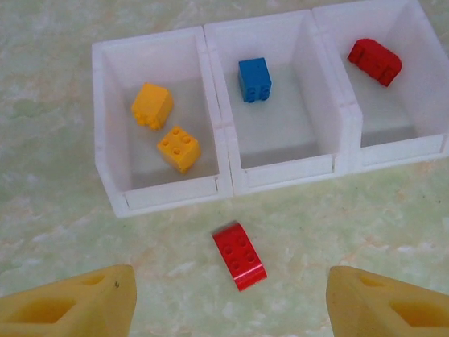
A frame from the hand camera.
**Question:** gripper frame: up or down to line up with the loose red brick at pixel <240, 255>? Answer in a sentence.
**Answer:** Move the gripper down.

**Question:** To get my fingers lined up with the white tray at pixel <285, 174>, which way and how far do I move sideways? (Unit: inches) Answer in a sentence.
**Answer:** It comes to 2.1 inches right.

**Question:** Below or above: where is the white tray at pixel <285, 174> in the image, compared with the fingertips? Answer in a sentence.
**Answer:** In the image, the white tray at pixel <285, 174> is above the fingertips.

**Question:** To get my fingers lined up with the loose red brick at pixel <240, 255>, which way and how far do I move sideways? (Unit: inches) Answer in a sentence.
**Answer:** It comes to 0.3 inches right.

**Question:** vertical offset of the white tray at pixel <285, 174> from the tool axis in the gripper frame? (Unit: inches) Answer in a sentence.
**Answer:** It's 3.7 inches down in the gripper's frame.

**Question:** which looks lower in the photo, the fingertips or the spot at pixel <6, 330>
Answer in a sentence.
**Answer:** In the photo, the spot at pixel <6, 330> appears lower than the fingertips.

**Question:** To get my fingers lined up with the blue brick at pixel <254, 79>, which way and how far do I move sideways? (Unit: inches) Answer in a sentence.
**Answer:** It comes to 1.0 inches right.

